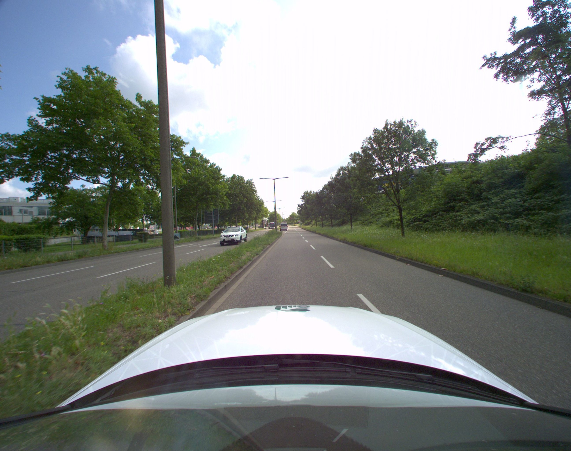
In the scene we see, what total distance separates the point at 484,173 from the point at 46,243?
39873mm

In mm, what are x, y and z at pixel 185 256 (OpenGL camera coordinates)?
(-5849, -1772, -12016)

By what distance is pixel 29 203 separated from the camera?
5969 cm

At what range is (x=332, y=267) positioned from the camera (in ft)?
25.1

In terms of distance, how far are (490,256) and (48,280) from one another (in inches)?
585

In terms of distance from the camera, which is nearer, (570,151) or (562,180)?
(562,180)

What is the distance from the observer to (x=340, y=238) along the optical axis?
20.5 meters

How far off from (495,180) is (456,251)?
13.3 meters

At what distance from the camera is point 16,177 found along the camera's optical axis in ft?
45.7

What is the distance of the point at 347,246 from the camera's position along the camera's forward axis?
48.6 ft

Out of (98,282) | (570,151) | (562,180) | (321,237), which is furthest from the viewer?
(321,237)

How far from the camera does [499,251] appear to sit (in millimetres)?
7892

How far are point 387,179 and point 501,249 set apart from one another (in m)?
10.2

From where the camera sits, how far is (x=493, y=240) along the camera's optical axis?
29.6 feet

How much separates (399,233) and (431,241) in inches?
319

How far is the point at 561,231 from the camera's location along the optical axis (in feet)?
29.7

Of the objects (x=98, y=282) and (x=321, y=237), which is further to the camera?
(x=321, y=237)

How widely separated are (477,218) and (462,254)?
8.61m

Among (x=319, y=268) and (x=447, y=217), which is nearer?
(x=319, y=268)

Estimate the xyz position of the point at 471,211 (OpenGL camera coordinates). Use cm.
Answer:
(1284, 92, -1509)

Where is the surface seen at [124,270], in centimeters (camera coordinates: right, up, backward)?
(-659, -181, -854)

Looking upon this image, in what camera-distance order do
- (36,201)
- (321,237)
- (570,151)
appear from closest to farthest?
(570,151) → (321,237) → (36,201)

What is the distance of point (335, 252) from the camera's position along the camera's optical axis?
11.7 metres
